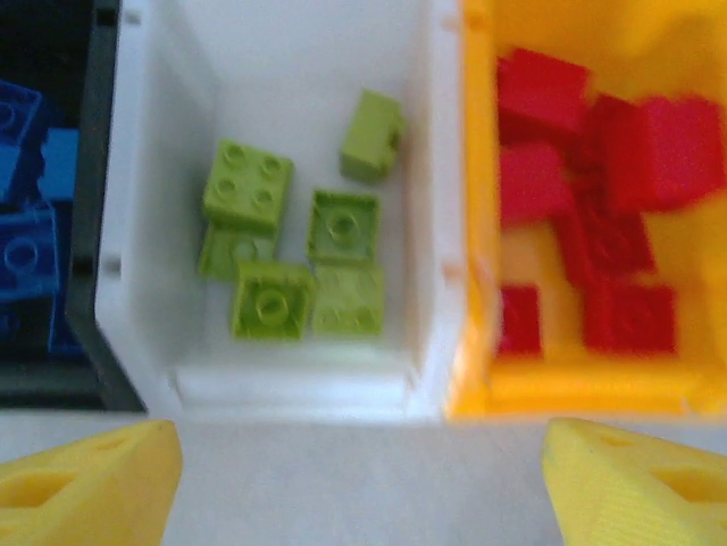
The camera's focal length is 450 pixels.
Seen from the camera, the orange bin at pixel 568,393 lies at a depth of 18.0 centimetres.
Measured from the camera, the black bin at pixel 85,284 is 14.4 centimetres away.
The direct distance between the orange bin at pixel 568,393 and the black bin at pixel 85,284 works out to 18.3 centimetres.
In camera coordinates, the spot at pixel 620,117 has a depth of 19.2 centimetres.
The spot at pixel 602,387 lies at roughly 17.9 centimetres from the camera.
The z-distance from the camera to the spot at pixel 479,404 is 17.6 centimetres.
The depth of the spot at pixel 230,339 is 21.5 centimetres.
